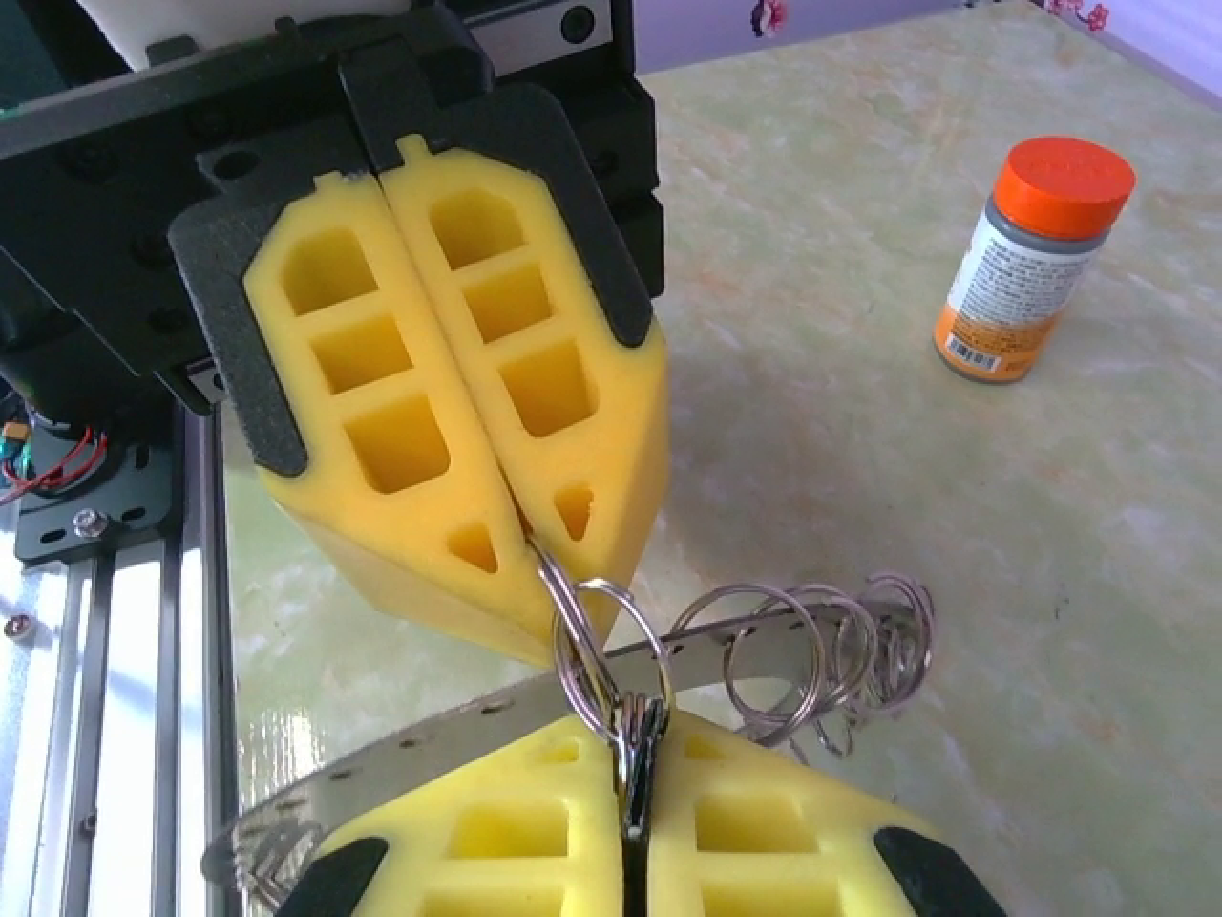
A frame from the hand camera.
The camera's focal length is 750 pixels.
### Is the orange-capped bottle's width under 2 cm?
No.

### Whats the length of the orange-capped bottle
Around 11.6 cm.

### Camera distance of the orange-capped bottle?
Around 30.4 cm.

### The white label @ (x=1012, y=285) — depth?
Around 33.7 cm.

